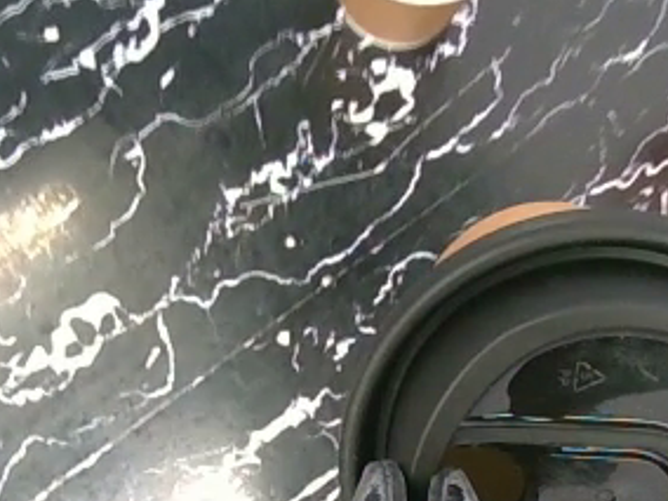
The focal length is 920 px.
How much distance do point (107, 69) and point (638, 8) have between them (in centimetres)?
28.5

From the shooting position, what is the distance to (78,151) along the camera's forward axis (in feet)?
1.574

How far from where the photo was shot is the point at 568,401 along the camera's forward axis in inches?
5.62

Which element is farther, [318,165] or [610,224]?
[318,165]

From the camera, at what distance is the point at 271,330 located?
471mm

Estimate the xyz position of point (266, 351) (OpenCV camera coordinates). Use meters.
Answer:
(-0.033, 0.052, 0.469)

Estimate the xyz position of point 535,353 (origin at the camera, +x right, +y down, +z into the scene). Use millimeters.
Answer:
(31, 16, 139)

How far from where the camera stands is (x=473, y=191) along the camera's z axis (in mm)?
489

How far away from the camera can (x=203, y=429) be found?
1.512ft

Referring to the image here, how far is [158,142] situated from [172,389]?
4.89 inches

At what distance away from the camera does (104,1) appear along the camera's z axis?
0.493 m

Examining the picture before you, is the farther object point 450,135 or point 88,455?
point 450,135

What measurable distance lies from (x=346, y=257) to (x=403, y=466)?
337mm

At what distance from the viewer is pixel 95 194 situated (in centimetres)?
47.7

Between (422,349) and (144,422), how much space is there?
1.100ft

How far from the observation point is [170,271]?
47.3cm

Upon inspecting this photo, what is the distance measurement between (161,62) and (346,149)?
0.336 ft

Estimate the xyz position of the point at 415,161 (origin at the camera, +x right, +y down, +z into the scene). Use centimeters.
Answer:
(4.3, -4.6, 49.0)

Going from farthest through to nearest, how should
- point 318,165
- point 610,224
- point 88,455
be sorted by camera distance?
point 318,165 > point 88,455 > point 610,224

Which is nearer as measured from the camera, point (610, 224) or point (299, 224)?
point (610, 224)

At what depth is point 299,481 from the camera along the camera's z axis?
0.459 m

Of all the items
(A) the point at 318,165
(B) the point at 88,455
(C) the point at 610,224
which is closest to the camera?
(C) the point at 610,224

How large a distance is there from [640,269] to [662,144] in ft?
1.261
